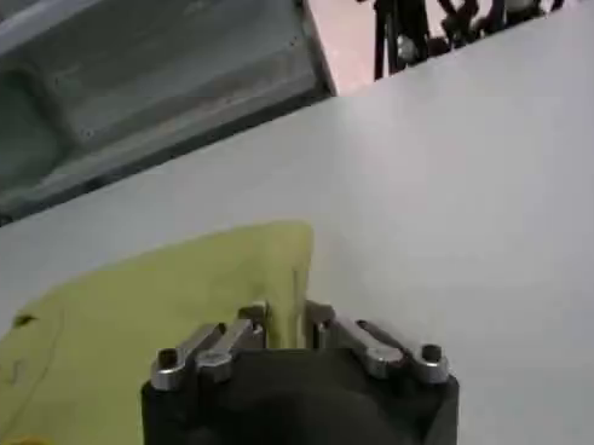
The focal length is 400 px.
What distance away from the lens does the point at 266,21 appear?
121.9 cm

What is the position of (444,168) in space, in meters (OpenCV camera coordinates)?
(0.115, -0.042, 0.319)

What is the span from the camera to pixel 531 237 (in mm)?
231

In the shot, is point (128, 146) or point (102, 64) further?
point (102, 64)

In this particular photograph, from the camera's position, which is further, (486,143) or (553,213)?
(486,143)

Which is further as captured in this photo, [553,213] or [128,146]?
[128,146]

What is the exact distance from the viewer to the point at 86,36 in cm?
123.7

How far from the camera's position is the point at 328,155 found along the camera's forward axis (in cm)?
41.5

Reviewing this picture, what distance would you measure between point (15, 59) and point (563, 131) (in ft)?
4.980

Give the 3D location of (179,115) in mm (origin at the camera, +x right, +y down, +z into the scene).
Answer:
(-338, -306, 1137)

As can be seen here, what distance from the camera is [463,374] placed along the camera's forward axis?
181mm

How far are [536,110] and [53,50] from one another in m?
1.426

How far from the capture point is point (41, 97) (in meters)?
1.318

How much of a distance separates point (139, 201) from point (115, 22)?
3.215ft

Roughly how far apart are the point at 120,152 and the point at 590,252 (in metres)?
1.092

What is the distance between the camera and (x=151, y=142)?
1.055m

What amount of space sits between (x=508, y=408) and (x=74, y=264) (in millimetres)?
434

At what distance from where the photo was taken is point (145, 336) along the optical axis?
26.8 cm

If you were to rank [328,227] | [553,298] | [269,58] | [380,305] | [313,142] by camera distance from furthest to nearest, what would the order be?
[269,58], [313,142], [328,227], [380,305], [553,298]

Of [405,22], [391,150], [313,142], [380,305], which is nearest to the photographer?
[380,305]

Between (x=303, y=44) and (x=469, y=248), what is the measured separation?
1.161 metres

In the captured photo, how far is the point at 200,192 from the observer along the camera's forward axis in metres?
0.465

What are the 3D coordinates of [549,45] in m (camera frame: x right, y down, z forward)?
(0.265, -0.186, 0.434)
